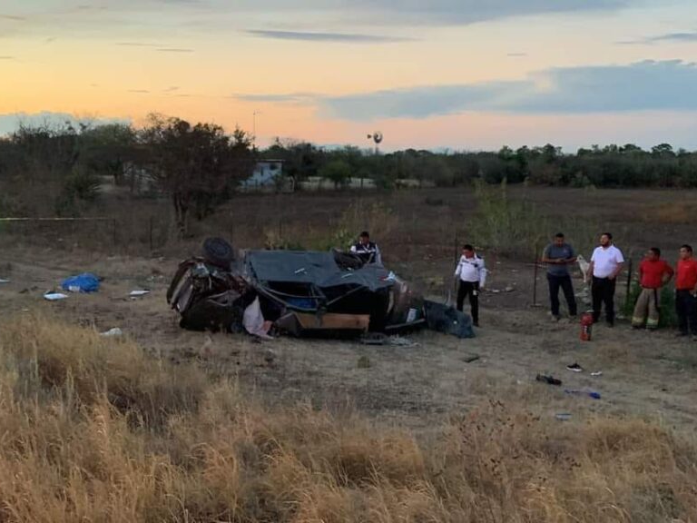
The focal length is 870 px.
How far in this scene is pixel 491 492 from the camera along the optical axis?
4.81 metres

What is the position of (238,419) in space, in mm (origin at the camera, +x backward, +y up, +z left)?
(-5852, -1061, 743)

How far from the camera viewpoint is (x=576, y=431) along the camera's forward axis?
24.3 ft

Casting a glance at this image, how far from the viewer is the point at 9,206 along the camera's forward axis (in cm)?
3142

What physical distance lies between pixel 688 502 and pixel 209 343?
26.9ft

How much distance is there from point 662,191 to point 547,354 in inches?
2137

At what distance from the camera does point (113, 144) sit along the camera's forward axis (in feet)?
146

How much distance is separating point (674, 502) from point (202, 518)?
2.66m

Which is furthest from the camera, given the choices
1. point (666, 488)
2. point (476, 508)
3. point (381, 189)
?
point (381, 189)

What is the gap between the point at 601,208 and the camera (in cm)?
4348

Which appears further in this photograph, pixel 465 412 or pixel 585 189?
pixel 585 189

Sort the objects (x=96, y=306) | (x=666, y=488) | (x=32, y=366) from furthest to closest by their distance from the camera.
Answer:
(x=96, y=306), (x=32, y=366), (x=666, y=488)

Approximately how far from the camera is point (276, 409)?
281 inches

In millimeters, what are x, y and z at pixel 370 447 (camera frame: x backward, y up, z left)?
(-5468, -1161, -138)

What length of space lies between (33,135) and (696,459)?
42.6m

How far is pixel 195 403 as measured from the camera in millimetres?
7028

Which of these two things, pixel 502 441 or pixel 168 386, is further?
pixel 168 386

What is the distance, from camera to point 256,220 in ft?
103

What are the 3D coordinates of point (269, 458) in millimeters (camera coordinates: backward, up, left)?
(-5258, -1188, 475)

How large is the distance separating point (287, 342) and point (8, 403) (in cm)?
734

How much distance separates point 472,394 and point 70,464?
5.86 metres

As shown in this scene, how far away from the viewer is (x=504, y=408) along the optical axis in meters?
7.24

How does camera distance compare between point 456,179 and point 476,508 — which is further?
point 456,179
